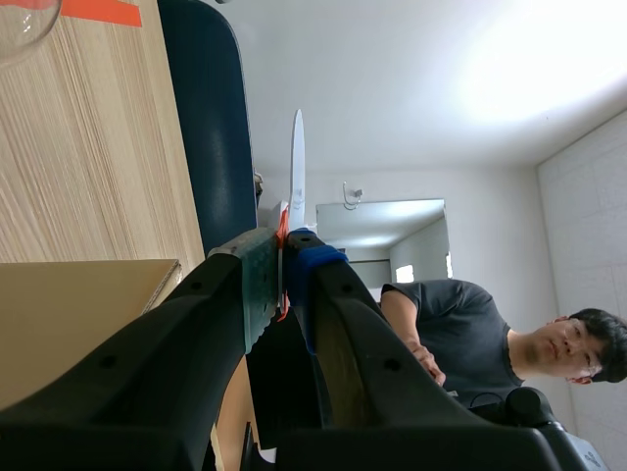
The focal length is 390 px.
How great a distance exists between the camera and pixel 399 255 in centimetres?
346.7

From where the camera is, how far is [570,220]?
94.09 inches

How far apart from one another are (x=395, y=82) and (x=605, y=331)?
119.1 centimetres

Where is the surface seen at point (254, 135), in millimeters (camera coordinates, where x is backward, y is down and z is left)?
(-2080, -528, 352)

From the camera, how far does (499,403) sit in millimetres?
1049

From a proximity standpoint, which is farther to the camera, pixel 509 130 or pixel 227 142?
pixel 509 130

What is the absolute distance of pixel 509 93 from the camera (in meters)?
1.757

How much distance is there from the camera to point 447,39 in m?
1.380

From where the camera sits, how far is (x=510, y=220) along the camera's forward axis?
8.762 feet

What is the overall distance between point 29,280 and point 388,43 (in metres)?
1.462

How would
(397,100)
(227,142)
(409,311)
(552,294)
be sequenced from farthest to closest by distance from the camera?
1. (552,294)
2. (397,100)
3. (409,311)
4. (227,142)

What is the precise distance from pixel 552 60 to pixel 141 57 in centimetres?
166.3

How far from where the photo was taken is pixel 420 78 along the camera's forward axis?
5.305ft

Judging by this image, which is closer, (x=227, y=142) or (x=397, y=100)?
(x=227, y=142)

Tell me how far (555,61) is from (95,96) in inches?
69.38

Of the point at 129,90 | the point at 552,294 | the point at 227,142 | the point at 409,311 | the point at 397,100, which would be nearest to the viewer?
the point at 129,90

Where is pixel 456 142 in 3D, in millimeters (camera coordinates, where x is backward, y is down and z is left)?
(-2278, -540, -816)

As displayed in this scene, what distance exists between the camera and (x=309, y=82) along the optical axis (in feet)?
5.298

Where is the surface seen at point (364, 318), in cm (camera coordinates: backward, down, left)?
(-7.9, 1.7, -0.9)

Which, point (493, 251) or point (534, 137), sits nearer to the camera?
point (534, 137)

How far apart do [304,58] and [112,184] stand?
4.233 ft

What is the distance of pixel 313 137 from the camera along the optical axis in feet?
7.059

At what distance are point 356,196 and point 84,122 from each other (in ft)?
8.157
